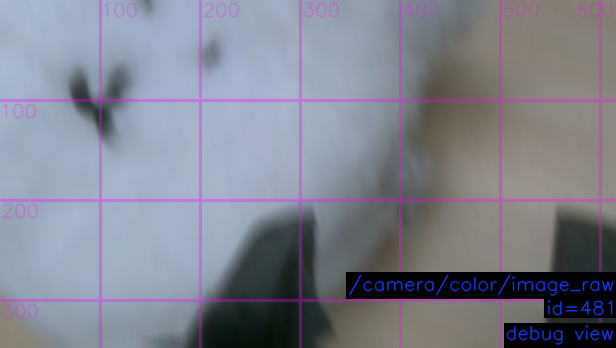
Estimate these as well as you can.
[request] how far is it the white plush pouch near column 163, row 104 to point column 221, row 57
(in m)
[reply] 0.017 m
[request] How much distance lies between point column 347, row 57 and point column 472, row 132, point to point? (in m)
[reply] 0.038 m
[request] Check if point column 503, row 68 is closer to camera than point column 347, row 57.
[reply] no
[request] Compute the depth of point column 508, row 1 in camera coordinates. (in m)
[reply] 0.154 m
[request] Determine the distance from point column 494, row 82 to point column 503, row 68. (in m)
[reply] 0.004 m
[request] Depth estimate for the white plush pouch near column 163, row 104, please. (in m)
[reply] 0.143 m
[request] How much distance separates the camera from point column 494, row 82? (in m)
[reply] 0.148 m
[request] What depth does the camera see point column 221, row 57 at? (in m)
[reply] 0.142 m
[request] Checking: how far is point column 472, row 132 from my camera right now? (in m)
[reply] 0.145 m
